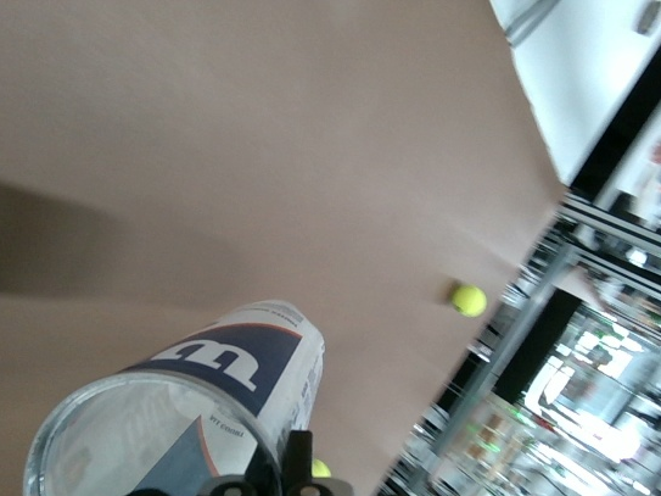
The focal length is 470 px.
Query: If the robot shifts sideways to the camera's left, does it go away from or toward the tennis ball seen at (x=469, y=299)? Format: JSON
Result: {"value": "away from"}
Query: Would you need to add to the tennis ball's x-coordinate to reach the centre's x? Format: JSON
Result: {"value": "no"}
